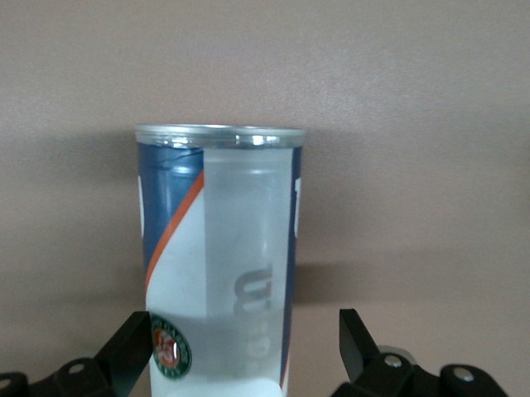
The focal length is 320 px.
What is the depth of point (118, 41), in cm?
17.3
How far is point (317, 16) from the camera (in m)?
0.17
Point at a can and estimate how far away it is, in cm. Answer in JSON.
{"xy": [219, 248], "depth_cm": 12.7}
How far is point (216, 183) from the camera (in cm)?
12.2
